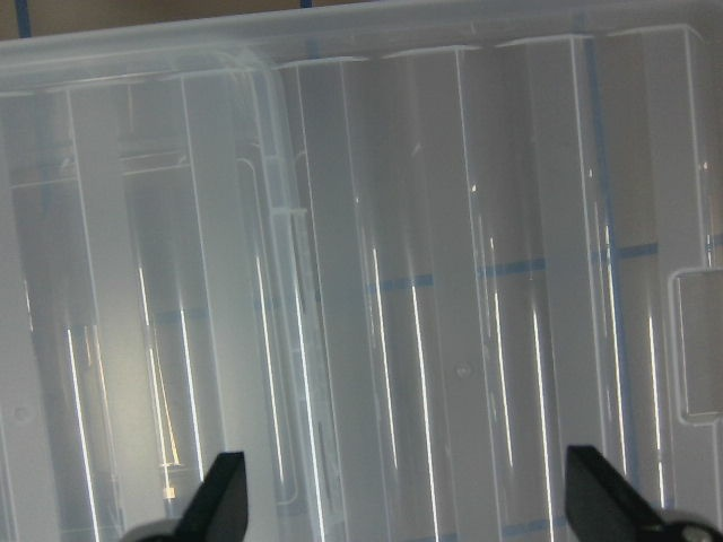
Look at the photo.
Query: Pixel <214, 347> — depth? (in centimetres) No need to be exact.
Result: 29
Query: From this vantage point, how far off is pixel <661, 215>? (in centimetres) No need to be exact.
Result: 29
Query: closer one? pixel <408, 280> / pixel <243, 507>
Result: pixel <243, 507>
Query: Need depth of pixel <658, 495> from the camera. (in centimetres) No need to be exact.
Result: 30
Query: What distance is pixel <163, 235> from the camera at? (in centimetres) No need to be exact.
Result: 29
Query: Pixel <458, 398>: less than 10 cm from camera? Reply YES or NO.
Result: NO
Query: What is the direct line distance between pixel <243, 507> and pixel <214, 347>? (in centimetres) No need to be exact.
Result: 16
